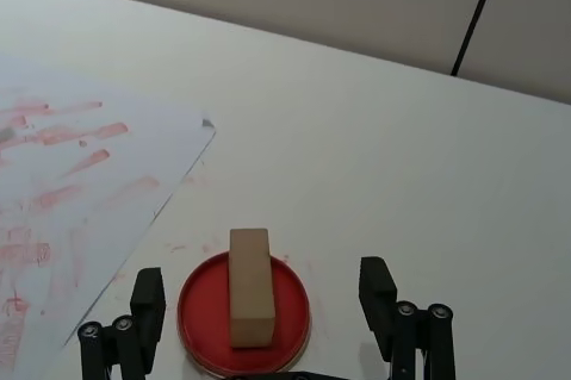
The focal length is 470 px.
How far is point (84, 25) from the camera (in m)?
0.42
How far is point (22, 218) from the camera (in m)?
0.28
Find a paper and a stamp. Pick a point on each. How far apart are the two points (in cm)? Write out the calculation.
Paper: at (12, 168), depth ≈ 30.6 cm
Stamp: at (252, 286), depth ≈ 21.6 cm
Gap across the image ≈ 16.6 cm
Depth gap = 30.6 − 21.6 = 9.0 cm
Straight-line distance = √(gap across the image² + depth gap²) = √(16.6² + 9.0²) = 18.9 cm
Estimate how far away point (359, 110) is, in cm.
36.1
